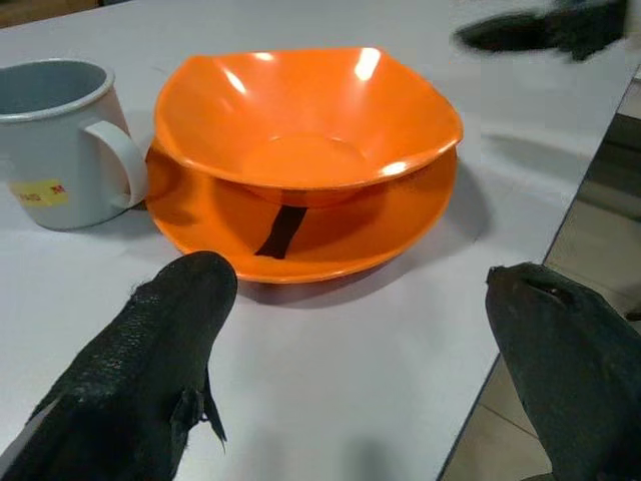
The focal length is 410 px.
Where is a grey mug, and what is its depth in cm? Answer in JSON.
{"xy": [61, 140], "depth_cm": 22.3}
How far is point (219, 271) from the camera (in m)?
0.083
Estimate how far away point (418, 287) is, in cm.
23.5
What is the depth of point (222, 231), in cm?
25.6
